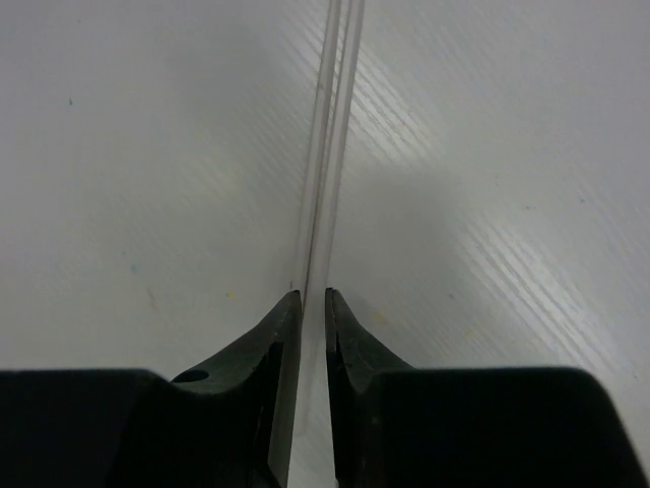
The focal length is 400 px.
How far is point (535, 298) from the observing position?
0.552 ft

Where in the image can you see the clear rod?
(330,153)

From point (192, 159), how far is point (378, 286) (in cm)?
10.2

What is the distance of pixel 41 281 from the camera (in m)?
0.207

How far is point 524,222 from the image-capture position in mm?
164

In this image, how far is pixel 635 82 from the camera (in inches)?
5.89

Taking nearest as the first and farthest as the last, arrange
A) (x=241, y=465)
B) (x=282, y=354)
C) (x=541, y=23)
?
1. (x=241, y=465)
2. (x=282, y=354)
3. (x=541, y=23)

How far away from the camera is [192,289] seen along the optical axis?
193 millimetres

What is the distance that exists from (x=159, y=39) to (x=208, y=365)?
158mm

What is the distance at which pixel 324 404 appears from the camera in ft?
0.631

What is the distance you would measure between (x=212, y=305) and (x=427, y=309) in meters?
0.100

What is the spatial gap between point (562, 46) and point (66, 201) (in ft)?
0.755

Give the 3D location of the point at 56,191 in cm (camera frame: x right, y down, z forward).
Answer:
(-13.4, -2.7, 19.7)

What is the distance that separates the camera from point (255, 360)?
8.2cm

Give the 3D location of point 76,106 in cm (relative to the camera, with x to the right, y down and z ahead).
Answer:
(-11.8, -6.7, 18.8)

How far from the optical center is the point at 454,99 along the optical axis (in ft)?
0.527

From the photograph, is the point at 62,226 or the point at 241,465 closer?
the point at 241,465
